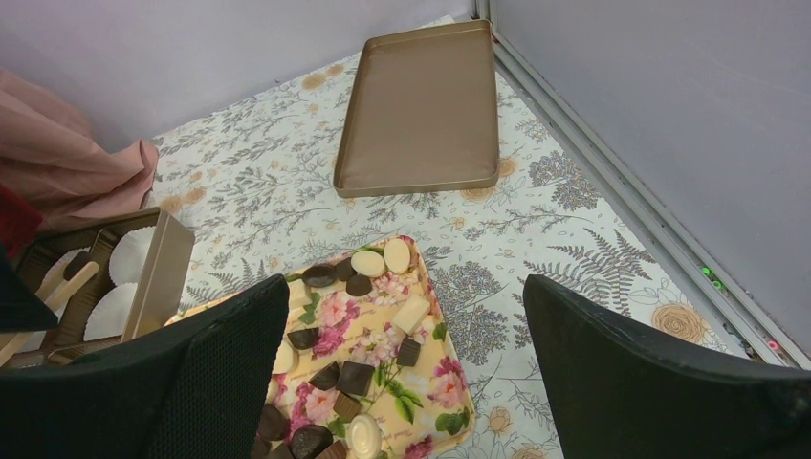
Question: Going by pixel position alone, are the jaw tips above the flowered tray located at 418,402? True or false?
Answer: true

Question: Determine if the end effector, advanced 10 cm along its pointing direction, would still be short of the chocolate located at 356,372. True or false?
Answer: false

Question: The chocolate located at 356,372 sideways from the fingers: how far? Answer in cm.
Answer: left 4.7 cm

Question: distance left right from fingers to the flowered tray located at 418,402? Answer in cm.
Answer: right 0.9 cm

